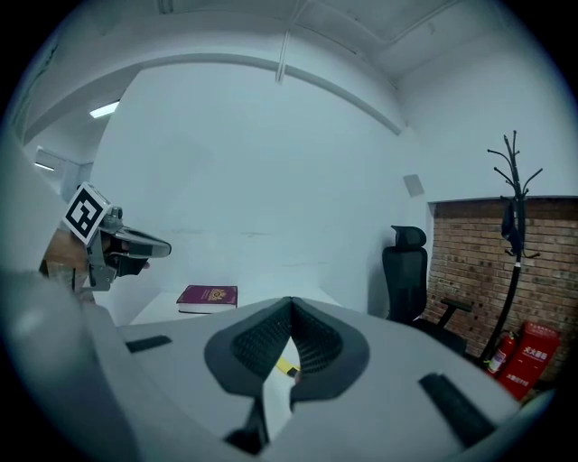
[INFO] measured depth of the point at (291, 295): 26 inches
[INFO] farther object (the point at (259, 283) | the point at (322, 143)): The point at (322, 143)
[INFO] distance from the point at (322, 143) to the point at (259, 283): 34 inches
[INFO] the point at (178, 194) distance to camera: 20 inches
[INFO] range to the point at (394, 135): 41 inches
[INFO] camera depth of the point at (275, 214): 26 inches
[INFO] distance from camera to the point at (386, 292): 40 inches
